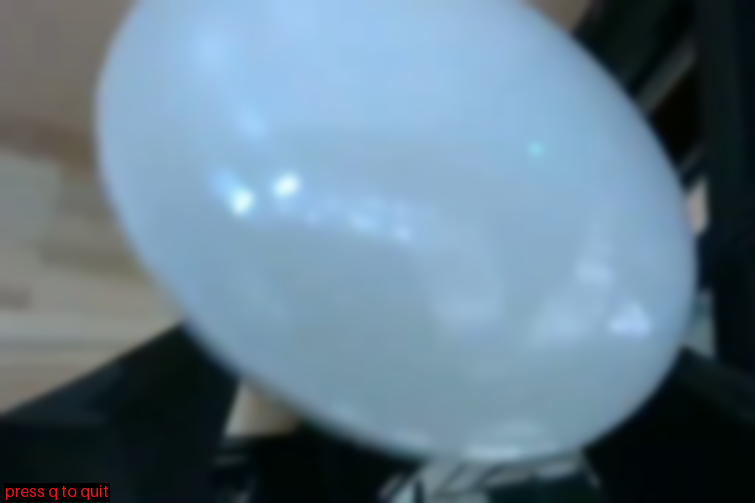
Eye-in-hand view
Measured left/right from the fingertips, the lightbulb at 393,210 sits 0.007 meters left.
